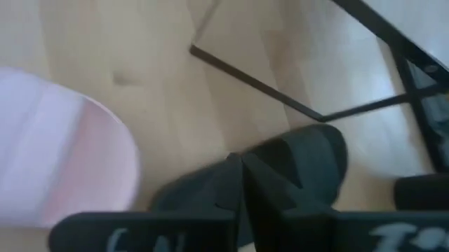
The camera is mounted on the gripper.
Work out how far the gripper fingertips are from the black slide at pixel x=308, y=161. 5.6 inches.
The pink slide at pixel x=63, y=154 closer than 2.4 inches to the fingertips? Nope.
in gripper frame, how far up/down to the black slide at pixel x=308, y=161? Down by 2.3 inches.
